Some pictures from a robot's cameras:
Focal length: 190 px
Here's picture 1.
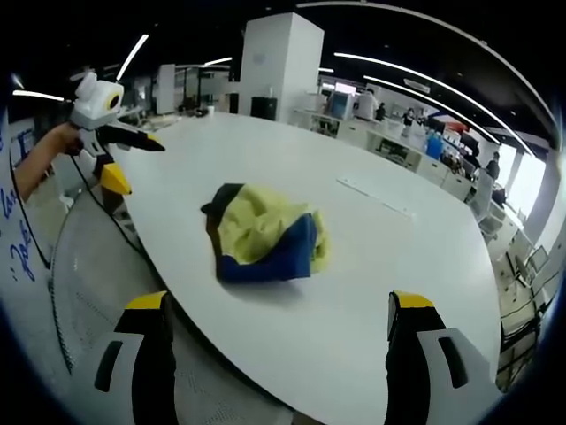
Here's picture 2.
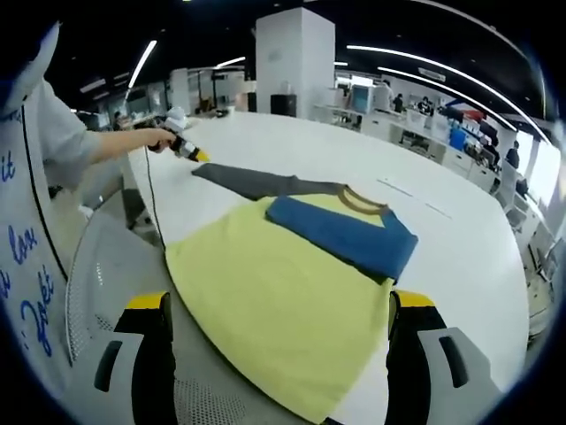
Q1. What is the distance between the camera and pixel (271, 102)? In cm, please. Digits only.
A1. 255.4

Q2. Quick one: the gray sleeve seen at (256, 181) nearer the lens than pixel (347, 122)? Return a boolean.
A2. True

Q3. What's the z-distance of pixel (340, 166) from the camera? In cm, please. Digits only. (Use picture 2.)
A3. 59.6

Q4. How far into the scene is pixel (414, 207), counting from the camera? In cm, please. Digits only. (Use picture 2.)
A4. 42.1

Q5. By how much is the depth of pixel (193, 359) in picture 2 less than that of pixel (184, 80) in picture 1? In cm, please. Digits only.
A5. 473.0

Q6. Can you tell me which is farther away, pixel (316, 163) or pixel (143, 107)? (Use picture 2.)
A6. pixel (143, 107)

